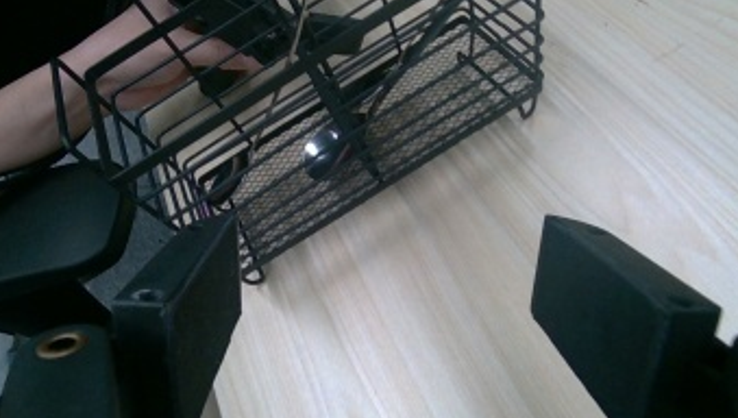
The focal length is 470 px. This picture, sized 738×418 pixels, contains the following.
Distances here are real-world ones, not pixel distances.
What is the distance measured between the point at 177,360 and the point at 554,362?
0.665 ft

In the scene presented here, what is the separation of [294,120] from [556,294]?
256 mm

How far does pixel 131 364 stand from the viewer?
2.59 inches

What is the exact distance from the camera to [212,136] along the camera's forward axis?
1.176ft

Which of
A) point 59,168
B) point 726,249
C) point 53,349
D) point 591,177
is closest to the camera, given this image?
point 53,349

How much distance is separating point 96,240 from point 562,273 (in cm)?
29.9

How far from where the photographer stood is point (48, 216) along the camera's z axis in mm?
317

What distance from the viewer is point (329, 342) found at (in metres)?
0.26

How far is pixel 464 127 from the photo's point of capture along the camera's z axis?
264 mm

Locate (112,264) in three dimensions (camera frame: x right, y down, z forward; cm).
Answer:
(-17.4, 3.8, 30.9)

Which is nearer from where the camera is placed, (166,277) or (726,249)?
(166,277)

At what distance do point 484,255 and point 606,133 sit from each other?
0.10 metres

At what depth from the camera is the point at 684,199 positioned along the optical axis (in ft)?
0.81

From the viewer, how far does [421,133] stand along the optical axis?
28.4 cm

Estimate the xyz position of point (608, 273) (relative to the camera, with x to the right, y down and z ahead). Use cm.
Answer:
(4.0, 1.1, 8.1)

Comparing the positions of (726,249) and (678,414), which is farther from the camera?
(726,249)

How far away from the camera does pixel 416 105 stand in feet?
1.06

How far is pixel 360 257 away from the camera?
28.2cm

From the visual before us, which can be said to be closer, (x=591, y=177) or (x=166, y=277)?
(x=166, y=277)

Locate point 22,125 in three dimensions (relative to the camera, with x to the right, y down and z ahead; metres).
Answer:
(-0.239, -0.058, 0.311)

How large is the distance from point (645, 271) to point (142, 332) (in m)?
0.08

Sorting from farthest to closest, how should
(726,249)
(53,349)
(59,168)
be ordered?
(59,168) > (726,249) > (53,349)

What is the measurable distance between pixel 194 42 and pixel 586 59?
0.788 ft
